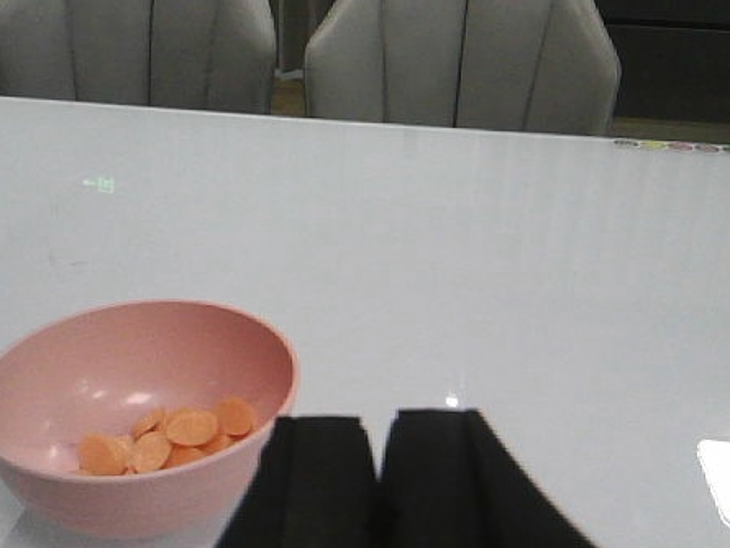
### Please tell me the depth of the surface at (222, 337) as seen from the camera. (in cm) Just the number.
40.1

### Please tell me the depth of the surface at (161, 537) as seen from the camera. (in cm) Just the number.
34.2

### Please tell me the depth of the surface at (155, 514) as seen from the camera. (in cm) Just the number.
30.2

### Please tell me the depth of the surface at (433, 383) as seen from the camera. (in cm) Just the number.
44.9

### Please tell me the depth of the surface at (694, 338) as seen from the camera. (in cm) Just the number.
49.9

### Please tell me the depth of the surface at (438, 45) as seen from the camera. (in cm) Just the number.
124.4

